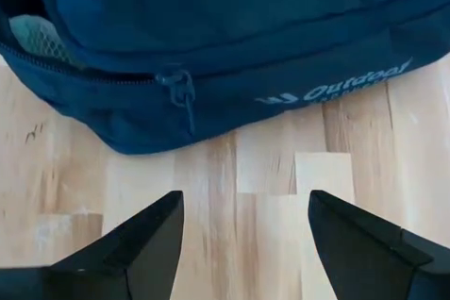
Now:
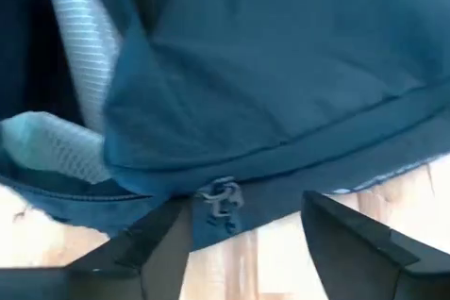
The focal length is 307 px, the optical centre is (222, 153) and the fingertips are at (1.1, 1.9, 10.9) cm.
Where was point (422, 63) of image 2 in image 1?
out of view
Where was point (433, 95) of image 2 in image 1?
[372, 15]
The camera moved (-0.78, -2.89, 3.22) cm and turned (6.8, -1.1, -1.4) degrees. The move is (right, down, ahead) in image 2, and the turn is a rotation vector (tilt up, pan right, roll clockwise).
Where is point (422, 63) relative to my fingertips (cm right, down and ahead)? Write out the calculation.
In image 1: out of view, so can't triangulate
Depth by eye ≈ 15.6 cm
Right of the camera = (x - centre x) * depth / focal length = (422 - 222) * 15.6 / 307 = 10.2 cm
Down from the camera = (y - centre y) * depth / focal length = (63 - 153) * 15.6 / 307 = -4.6 cm
Offset = (right, down, depth) - fingertips = (10.2, -4.6, 15.6) - (1.1, 1.9, 10.9) = (9.1, -6.5, 4.7) cm
Would the fingertips close on that exact spot? no
